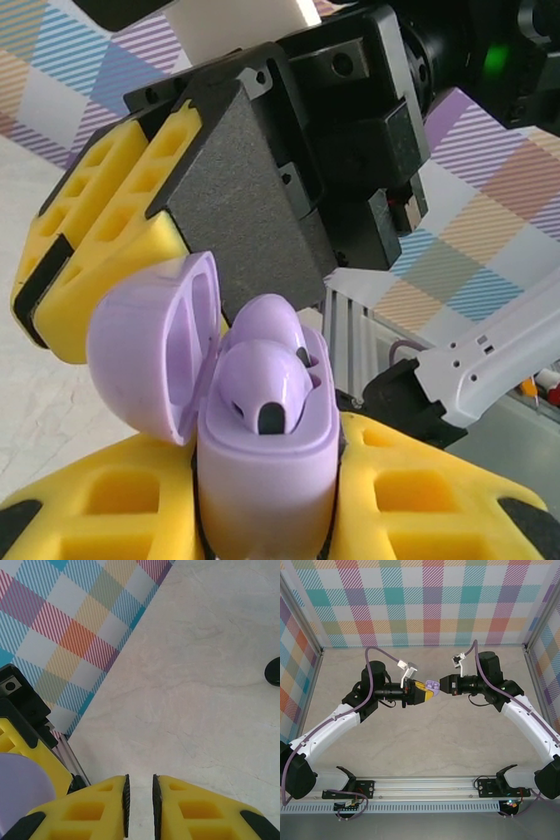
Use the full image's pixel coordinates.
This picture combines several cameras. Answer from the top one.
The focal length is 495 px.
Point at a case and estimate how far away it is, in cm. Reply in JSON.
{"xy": [265, 472], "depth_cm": 6.0}
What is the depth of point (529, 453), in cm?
72.7
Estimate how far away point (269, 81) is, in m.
0.121
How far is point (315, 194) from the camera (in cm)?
13.8
